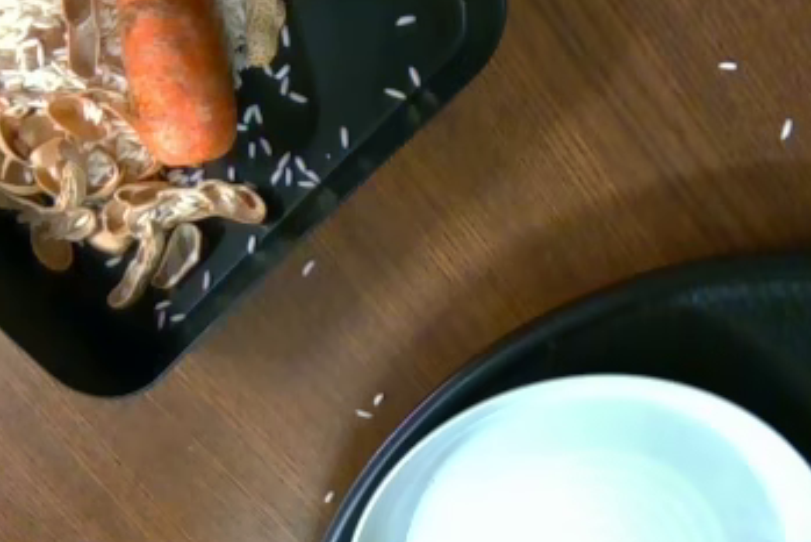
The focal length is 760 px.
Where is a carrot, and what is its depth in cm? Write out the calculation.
Location: (166, 24)
Endpoints: (122, 41), (221, 26)
Size in pixels = sqrt((221 - 122)^2 + (41 - 26)^2) = 100 px
Actual size ≈ 2.9 cm
Depth = focal length * actual size / size in pixels = 760 * 2.9 / 100 = 22.0 cm
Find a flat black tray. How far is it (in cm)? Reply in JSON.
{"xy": [414, 24], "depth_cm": 24.6}
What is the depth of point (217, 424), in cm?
29.2
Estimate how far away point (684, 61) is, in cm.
24.9
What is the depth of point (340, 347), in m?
0.282
